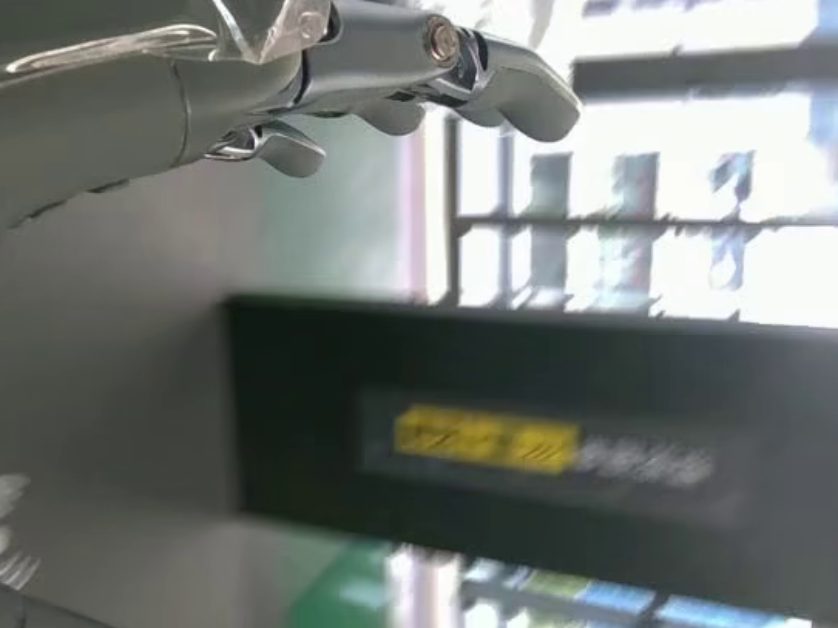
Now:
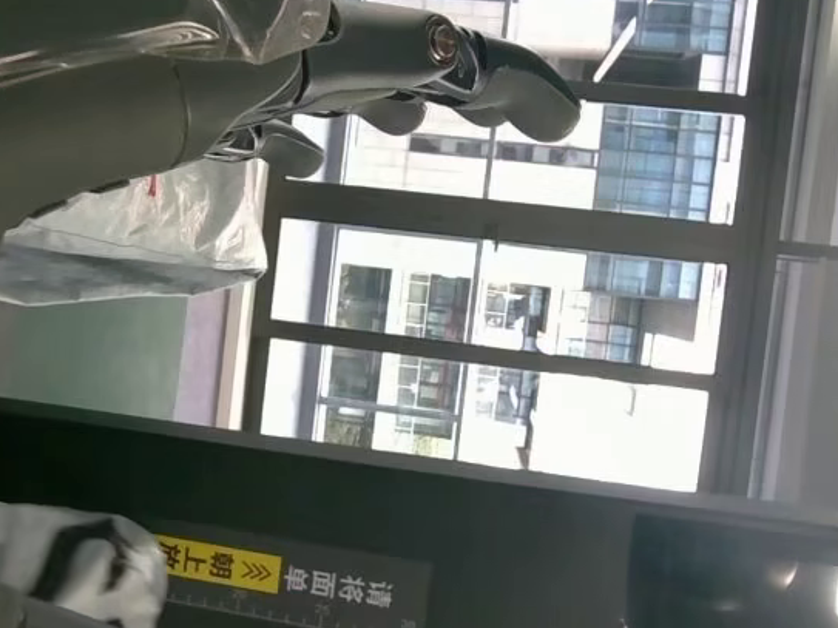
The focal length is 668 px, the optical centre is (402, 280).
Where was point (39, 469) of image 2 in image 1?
[298, 360]
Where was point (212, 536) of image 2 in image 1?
[480, 416]
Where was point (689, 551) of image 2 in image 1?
out of view
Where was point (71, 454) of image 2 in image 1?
[326, 343]
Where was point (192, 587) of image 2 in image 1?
[463, 471]
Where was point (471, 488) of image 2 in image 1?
[784, 349]
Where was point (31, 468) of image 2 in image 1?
[290, 359]
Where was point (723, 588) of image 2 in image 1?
out of view
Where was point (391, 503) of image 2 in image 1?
[682, 372]
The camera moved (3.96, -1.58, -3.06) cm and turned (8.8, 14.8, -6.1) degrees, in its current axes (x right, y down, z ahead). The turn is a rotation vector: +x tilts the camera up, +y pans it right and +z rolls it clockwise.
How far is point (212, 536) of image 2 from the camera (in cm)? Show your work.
In image 1: (480, 416)
Lens distortion: small
Corrected for the turn = (480, 416) rotated by (-8.8, -14.8, 6.1) degrees = (285, 527)
Shift in x = 285 − 212 = 73 px
Pixels from centre = 285 − 402 = -117 px
Depth = (focal length × move right − pixels from centre × move ahead) / shift = (668 × 3.96 − (-117) × (-3.06)) / 73 = (2645.28 − 358.02) / 73 = 2287.26 / 73 = 31.3 cm
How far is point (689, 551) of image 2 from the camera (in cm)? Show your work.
In image 1: out of view, so can't triangulate
Depth ≈ 29.2 cm
